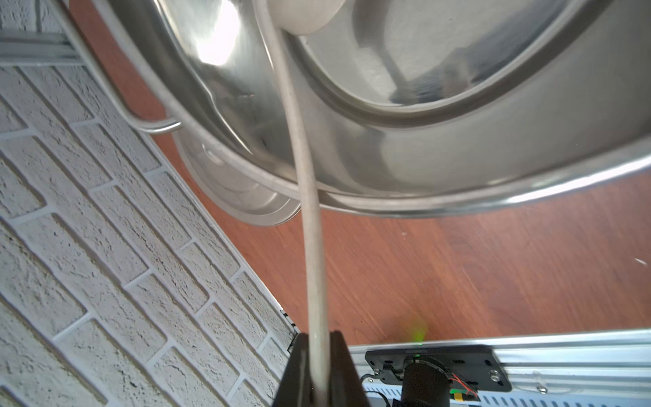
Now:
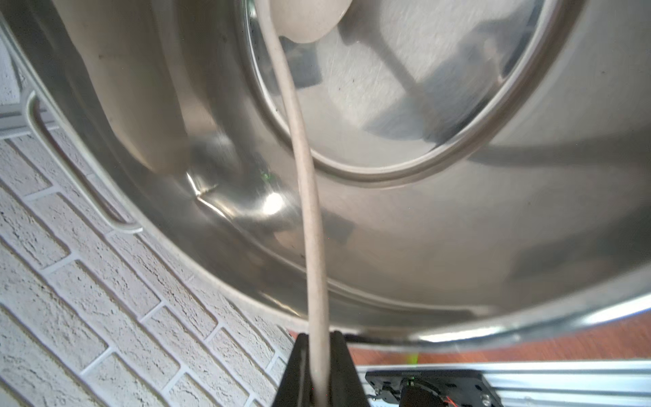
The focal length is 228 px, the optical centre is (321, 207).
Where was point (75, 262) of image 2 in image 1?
[52, 215]
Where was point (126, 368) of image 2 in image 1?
[106, 337]
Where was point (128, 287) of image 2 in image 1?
[112, 249]
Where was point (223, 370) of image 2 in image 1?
[213, 347]
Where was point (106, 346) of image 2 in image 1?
[84, 311]
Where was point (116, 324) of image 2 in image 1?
[97, 288]
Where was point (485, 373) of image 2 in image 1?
[496, 349]
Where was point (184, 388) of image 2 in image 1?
[170, 362]
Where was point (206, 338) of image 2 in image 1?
[196, 312]
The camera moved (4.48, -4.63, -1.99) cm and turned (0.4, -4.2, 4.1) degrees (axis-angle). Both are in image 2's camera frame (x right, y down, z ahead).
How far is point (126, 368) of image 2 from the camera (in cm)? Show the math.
Match in image 1: (106, 337)
Lens distortion: small, but non-square pixels can throw off triangulation
Depth ≈ 37.8 cm
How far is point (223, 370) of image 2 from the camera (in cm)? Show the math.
Match in image 1: (213, 347)
Lens distortion: small, but non-square pixels can throw off triangulation
Depth ≈ 46.4 cm
